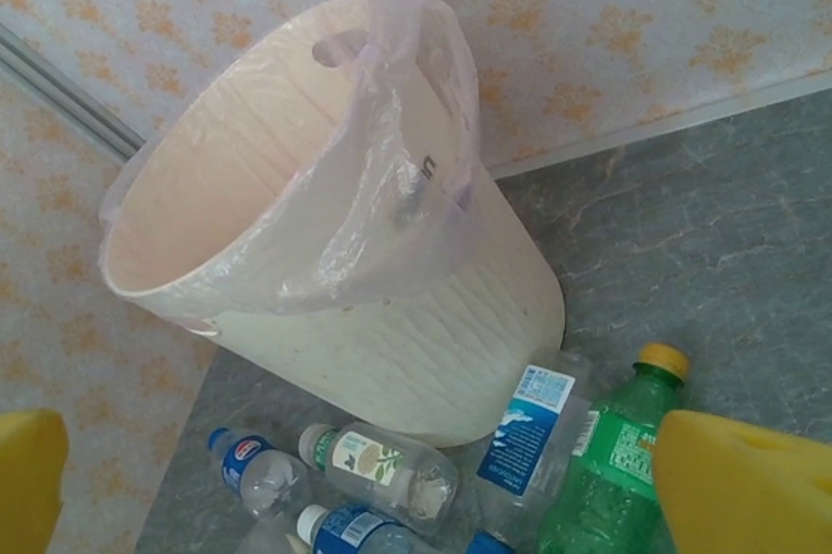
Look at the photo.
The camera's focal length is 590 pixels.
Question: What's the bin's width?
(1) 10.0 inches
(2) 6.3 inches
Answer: (1)

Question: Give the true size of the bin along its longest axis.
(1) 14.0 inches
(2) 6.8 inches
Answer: (1)

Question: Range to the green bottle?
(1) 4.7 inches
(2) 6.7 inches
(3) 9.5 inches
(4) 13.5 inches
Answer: (4)

